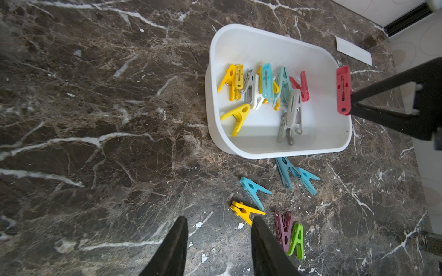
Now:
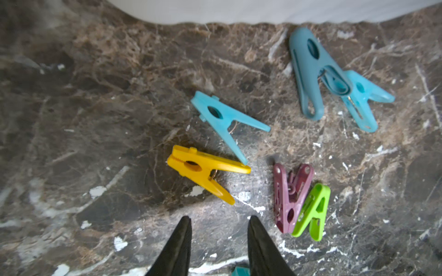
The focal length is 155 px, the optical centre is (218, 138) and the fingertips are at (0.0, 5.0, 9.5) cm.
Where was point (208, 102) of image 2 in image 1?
[248, 181]
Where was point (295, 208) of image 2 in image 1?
[287, 235]
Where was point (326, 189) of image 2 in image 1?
[300, 225]
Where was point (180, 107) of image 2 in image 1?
[234, 183]
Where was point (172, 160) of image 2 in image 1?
[235, 207]
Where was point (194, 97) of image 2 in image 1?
[241, 179]
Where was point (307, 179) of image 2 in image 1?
[290, 219]
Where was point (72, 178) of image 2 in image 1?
[190, 217]
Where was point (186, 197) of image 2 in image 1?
[235, 229]
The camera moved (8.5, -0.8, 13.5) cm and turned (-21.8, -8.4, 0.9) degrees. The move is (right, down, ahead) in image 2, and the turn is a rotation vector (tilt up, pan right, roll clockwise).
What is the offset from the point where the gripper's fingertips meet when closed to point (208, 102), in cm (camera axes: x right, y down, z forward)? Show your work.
Match in image 1: (248, 181)
Lens distortion: small
Without the rotation = (248, 181) rotated by (21.8, 8.4, -0.9) degrees = (272, 121)
Disparity in x = 272 - 208 = 64 px
Pixels from centre = 272 - 218 = 54 px
Depth = (focal length · move right - pixels from centre · move ahead) / disparity = (155 · 8.5 - 54 · 13.5) / 64 = (1317.5 - 729) / 64 = 588.5 / 64 = 9.2 cm
Right of the camera = (x - centre x) · depth / focal length = (208 - 218) · 9.2 / 155 = -0.6 cm
Down from the camera = (y - centre y) · depth / focal length = (102 - 138) · 9.2 / 155 = -2.1 cm
Offset = (right, down, depth) - fingertips = (-0.6, -2.1, 9.2) - (0.0, 5.0, 9.5) = (-0.6, -7.1, -0.3) cm
Between the fingers? no
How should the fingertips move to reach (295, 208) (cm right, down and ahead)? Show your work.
Match in image 1: (287, 235)
Lens distortion: small, but non-square pixels can throw off triangulation
Estimated depth ≈ 12.3 cm
Right of the camera ≈ 6.1 cm
Down from the camera ≈ 5.2 cm
Offset = (right, down, depth) - fingertips = (6.1, 5.2, 12.3) - (0.0, 5.0, 9.5) = (6.1, 0.2, 2.8) cm
Between the fingers? no
